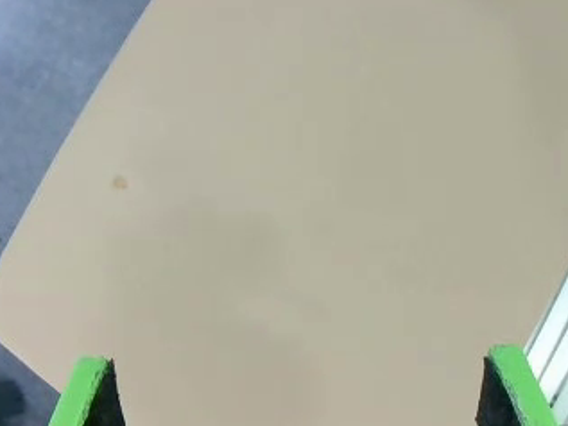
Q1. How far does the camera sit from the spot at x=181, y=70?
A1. ~778 mm.

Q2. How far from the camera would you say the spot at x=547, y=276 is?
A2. ~644 mm.

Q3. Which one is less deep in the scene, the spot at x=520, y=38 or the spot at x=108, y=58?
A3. The spot at x=520, y=38.

